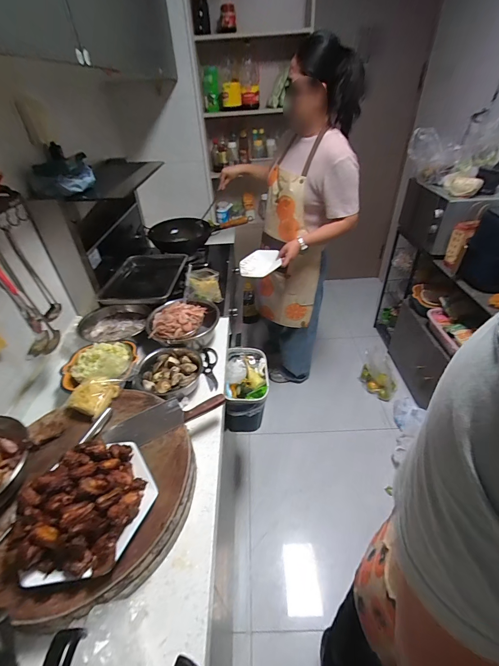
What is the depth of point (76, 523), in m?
0.533
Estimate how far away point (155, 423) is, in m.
0.765
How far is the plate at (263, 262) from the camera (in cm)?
138.1
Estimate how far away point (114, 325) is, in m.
1.104
